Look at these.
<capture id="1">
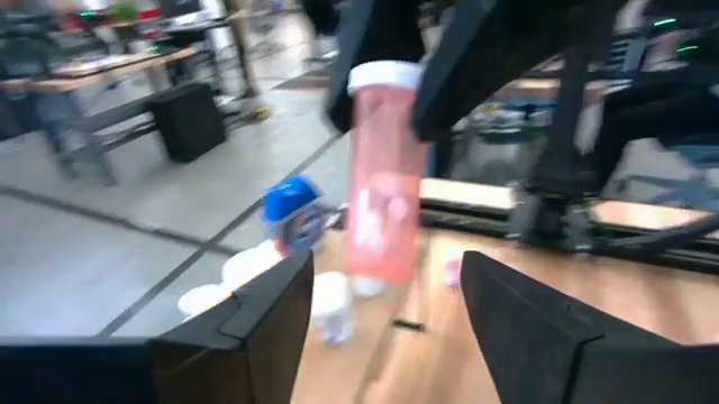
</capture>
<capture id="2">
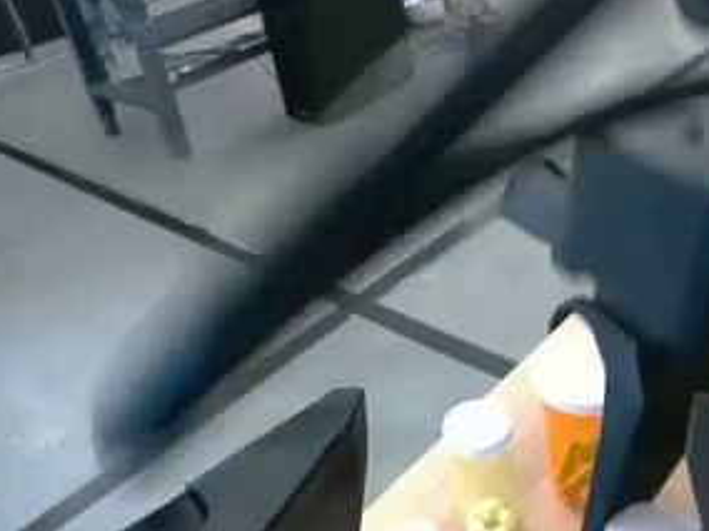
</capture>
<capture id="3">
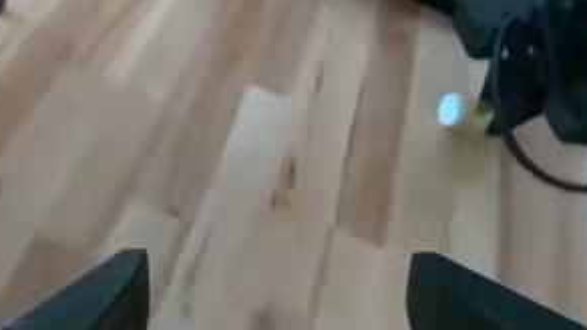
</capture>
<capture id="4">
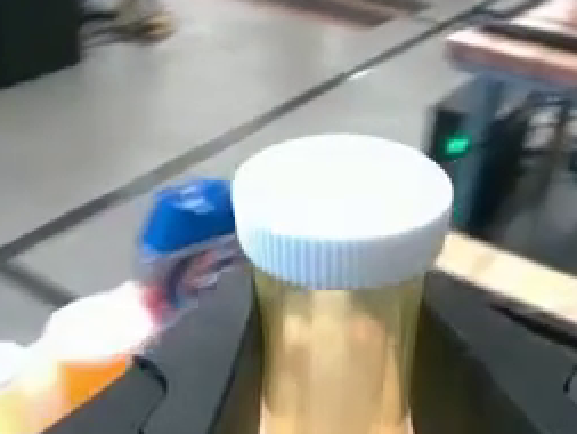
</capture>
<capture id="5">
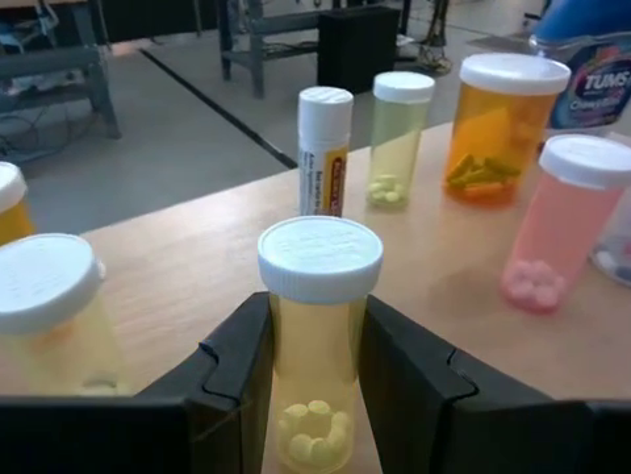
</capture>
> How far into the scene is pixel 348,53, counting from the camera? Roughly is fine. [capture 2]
3.3 m
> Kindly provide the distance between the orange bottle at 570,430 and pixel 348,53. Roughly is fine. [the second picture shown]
3.2 m
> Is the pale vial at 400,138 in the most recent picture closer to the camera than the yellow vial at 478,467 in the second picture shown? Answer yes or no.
yes
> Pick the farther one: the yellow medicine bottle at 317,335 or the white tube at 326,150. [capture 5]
the white tube
